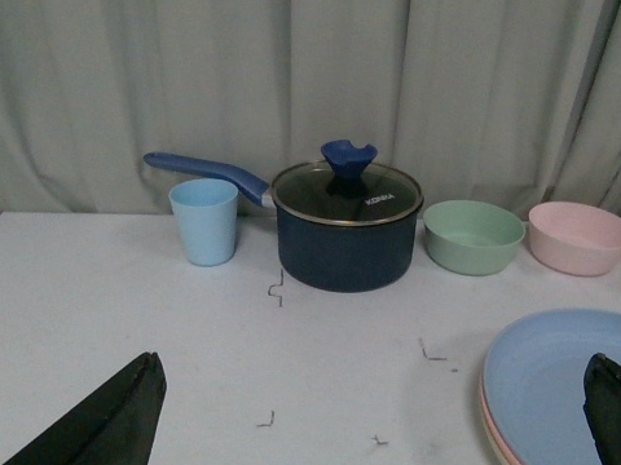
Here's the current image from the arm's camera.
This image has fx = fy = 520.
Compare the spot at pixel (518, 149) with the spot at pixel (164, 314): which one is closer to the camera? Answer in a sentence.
The spot at pixel (164, 314) is closest.
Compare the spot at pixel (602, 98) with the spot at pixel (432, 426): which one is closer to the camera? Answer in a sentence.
The spot at pixel (432, 426) is closest.
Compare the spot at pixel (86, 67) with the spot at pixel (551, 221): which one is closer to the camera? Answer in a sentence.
The spot at pixel (86, 67) is closest.
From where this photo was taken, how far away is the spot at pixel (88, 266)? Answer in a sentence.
It's roughly 603 millimetres from the lens.
